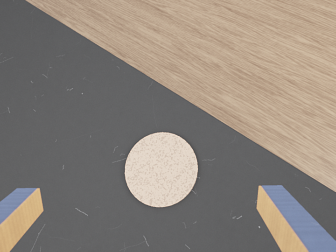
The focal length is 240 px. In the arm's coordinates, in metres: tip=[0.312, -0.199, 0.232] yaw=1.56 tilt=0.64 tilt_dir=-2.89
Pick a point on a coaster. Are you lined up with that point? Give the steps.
Coaster: pixel (161, 169)
Where the gripper would land if it went straight down: (192, 207)
Gap right in the picture ~ -0.036 m
Gap up in the picture ~ 0.045 m
Picture right, in the arm's axes = (cos(yaw), sin(yaw)) = (cos(1.56), sin(1.56)) = (0.011, 1.000)
Picture up, in the arm's axes = (-sin(yaw), cos(yaw)) = (-1.000, 0.011)
Move = gap right * picture right + gap up * picture up = -0.036 * (0.011, 1.000) + 0.045 * (-1.000, 0.011) = (-0.045, -0.036) m
Goal = tip + move = (0.312, -0.199) + (-0.045, -0.036) = (0.267, -0.235) m
Length of the move = sqrt((-0.045)**2 + (-0.036)**2) = 0.058 m
Lined up (within 0.02 m)? 0.058 >= 0.02, so no
